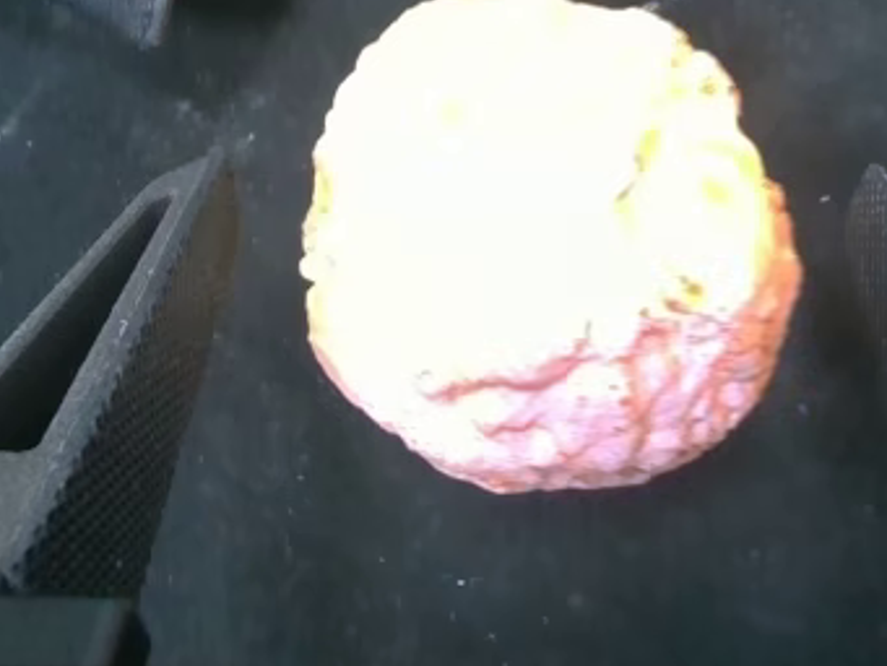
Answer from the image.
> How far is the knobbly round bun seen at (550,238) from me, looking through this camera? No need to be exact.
10 centimetres
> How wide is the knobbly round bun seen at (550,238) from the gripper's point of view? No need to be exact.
7 centimetres
